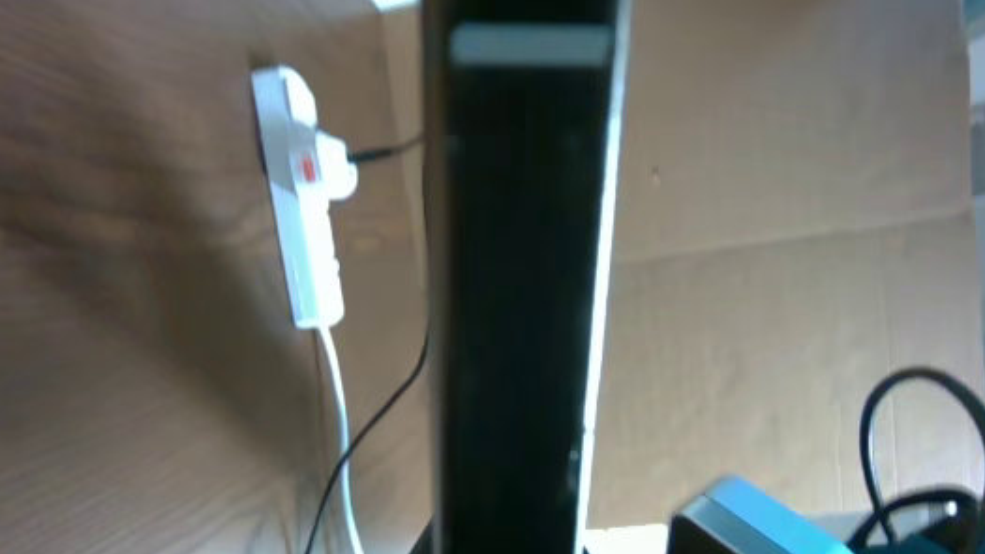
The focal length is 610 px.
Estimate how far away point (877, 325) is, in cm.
87.5
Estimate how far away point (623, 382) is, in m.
0.951
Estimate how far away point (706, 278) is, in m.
0.905
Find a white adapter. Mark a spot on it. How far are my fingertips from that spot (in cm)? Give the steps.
Where the fingertips would meet: at (495, 540), depth ~ 9.5 cm
White adapter: at (304, 154), depth ~ 48.4 cm
Forward = object depth - fingertip depth = 48.4 - 9.5 = 38.9 cm
Right of the fingertips ~ -15.5 cm
Down from the fingertips ~ -16.9 cm
Straight-line distance = sqrt(forward**2 + right**2 + down**2) = sqrt(38.9**2 + (-15.5)**2 + (-16.9)**2) = 45.2 cm
